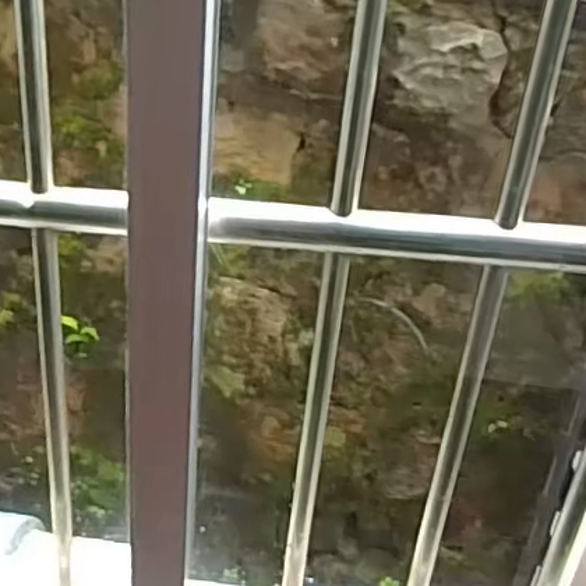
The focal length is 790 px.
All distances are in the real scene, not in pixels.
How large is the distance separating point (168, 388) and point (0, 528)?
76.4cm

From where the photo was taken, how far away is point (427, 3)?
5.503 feet

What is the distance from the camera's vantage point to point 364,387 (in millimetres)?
1967

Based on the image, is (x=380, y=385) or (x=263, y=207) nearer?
(x=263, y=207)

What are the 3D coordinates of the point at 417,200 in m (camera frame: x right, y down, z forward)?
(0.268, -0.194, 1.805)

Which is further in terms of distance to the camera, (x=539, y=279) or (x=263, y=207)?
(x=539, y=279)

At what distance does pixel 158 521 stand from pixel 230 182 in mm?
1261

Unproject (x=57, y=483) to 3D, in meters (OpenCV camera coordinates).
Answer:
(-0.250, 0.203, 0.801)

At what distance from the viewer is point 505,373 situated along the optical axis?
1.952 metres

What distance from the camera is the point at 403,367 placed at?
1.920m

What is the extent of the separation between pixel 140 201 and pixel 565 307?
149.7cm

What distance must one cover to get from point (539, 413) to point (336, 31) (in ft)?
3.216

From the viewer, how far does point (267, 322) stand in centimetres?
188.4

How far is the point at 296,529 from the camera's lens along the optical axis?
0.809m

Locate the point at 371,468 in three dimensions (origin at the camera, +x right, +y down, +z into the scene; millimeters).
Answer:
(199, 452, 2001)

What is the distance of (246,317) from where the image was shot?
6.146 ft

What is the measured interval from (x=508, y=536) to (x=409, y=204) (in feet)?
2.958

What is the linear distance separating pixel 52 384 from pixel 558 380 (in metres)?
1.421

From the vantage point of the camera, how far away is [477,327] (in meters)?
0.720

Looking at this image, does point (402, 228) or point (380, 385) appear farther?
point (380, 385)

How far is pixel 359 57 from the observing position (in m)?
0.630
